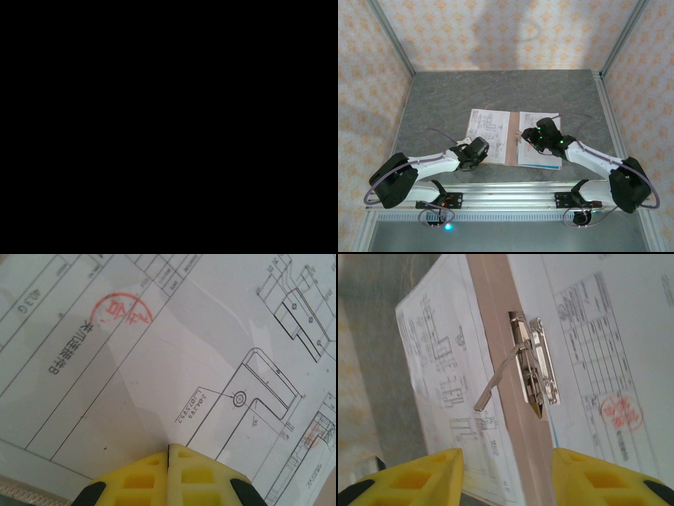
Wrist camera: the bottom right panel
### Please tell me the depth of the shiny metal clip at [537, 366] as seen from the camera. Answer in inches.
7.0 in

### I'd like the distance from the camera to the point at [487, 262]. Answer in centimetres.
19.5 cm

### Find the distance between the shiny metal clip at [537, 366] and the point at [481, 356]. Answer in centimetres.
6.8 cm

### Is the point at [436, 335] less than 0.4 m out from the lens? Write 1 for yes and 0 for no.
1

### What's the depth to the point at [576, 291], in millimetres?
145 mm

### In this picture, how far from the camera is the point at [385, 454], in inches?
23.1 in

